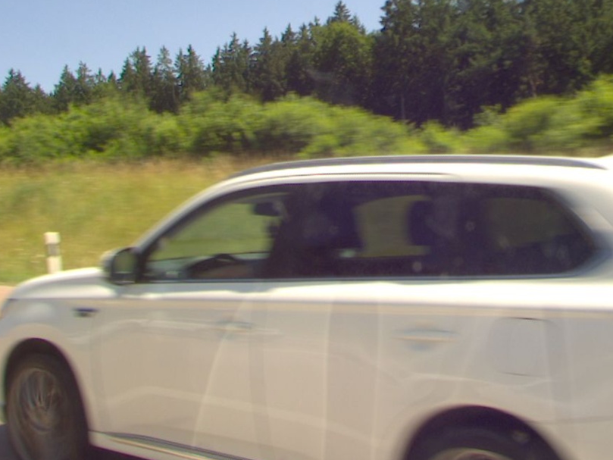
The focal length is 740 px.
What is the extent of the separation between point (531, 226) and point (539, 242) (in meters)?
0.07

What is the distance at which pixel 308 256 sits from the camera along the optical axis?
10.4 feet

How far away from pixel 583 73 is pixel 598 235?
7572 cm

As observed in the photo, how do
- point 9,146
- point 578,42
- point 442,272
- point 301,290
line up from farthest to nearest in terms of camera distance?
1. point 578,42
2. point 9,146
3. point 301,290
4. point 442,272

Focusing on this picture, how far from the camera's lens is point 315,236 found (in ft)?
10.6

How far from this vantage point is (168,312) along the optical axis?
3716mm

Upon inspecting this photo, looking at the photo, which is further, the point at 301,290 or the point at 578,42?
the point at 578,42

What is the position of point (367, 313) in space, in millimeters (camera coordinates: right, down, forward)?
(246, 315, 2928)

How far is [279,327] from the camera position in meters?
3.21

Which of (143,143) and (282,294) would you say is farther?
(143,143)

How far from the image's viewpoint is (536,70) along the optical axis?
7641cm

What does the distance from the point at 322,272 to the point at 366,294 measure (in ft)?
1.08

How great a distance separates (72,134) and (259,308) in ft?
104

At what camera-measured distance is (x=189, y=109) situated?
30715 millimetres

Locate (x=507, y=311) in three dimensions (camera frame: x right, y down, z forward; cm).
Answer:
(70, 28, 256)

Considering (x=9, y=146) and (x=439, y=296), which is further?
(x=9, y=146)

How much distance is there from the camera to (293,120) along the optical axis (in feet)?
85.3

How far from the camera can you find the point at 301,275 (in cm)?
320

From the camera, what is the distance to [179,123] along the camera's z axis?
1201 inches

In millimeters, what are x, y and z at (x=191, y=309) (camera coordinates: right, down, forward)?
(-525, 356, 3572)

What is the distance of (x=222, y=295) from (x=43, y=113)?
35.0 m

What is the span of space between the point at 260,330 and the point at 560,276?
1.28 m

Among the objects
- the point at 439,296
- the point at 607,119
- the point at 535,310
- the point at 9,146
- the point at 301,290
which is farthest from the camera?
the point at 9,146
